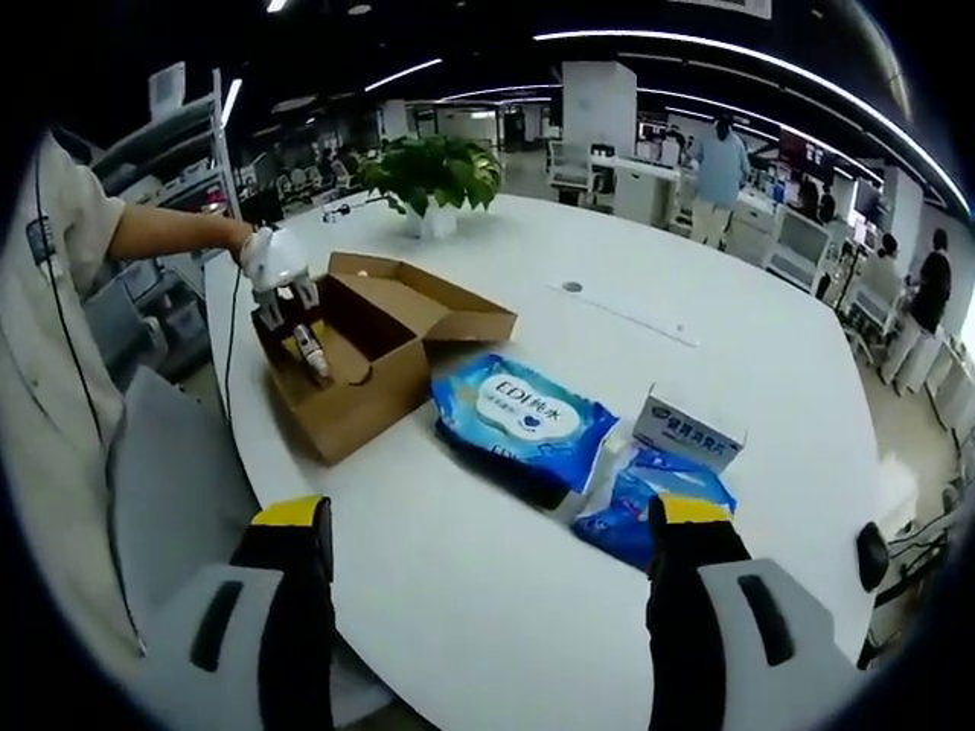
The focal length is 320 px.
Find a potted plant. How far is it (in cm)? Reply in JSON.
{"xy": [428, 175], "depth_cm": 67.7}
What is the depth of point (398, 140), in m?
0.658
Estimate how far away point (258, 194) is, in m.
1.946
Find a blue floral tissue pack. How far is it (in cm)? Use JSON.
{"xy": [520, 427], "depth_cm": 29.4}
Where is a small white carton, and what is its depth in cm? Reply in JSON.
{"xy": [692, 430], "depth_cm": 26.7}
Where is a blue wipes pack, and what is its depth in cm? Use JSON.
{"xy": [614, 524], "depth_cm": 22.3}
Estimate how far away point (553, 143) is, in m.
2.782
